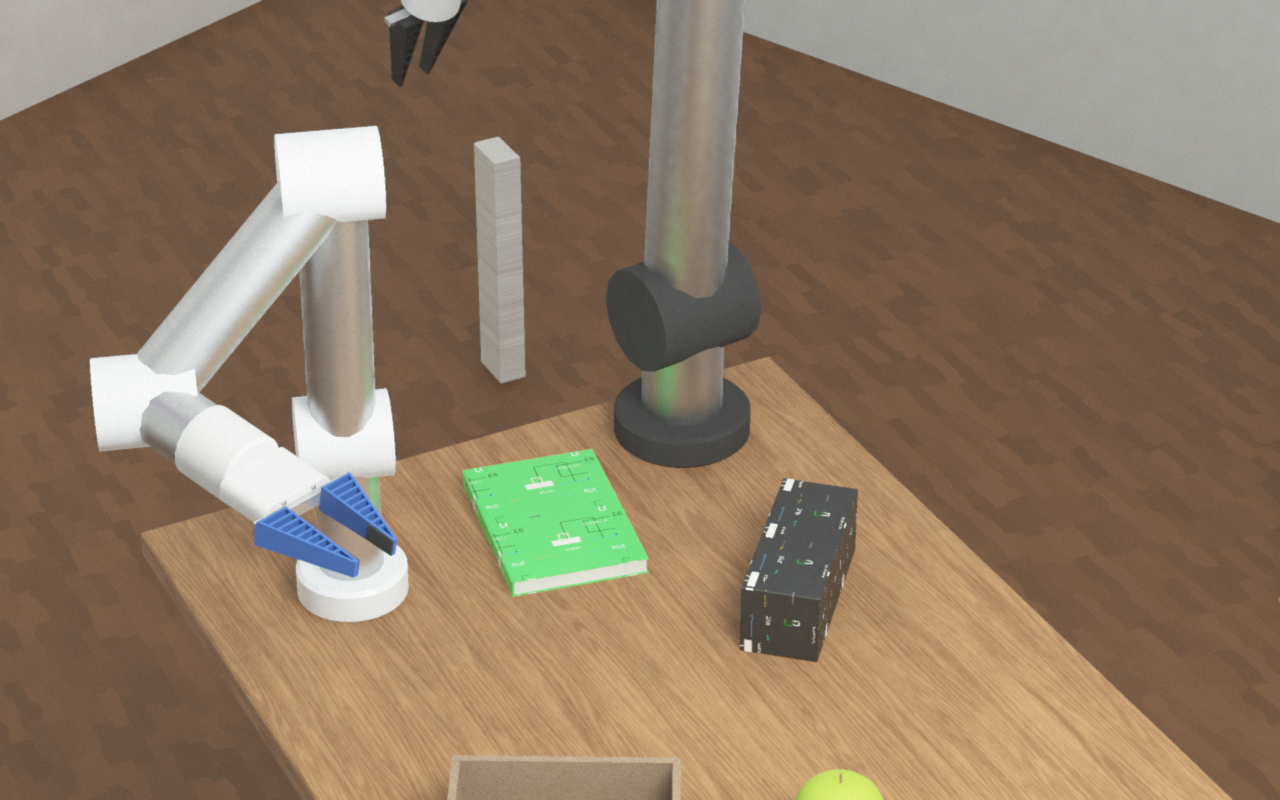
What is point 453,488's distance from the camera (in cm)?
301.0

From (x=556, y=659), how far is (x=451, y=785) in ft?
0.912

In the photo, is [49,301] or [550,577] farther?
[49,301]

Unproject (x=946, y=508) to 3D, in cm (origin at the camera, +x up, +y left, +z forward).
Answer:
(-15.9, -44.9, 439.3)

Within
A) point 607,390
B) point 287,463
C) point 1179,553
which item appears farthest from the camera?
point 607,390

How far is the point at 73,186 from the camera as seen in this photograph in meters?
5.213

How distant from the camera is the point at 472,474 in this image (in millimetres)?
3001

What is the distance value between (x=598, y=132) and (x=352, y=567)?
3015 mm

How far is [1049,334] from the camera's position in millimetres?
4802

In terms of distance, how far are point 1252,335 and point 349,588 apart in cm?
236.9

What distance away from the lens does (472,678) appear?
275.2cm

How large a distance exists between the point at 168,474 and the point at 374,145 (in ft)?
6.586

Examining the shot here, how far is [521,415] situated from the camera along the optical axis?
460.2 cm

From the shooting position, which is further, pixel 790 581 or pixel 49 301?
pixel 49 301

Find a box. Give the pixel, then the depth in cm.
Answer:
(798, 570), 276.9 cm

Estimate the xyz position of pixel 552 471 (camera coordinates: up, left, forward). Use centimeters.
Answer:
(-7.2, 8.8, 300.5)

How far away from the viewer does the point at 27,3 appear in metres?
5.373

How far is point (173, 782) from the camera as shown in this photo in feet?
12.708
